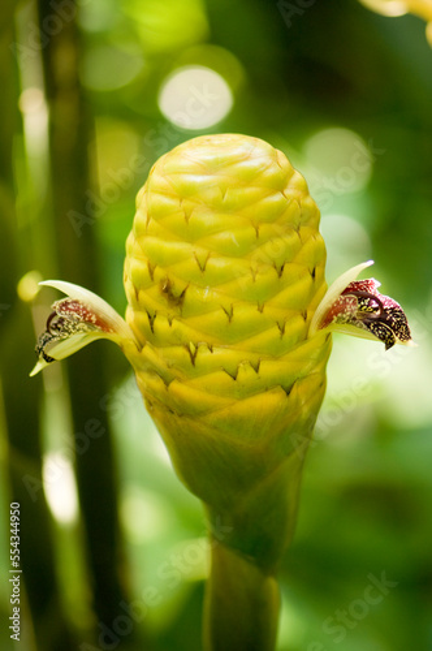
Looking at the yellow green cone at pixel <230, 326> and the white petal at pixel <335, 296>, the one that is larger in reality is the yellow green cone.
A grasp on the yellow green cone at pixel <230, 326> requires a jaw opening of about 58 mm.
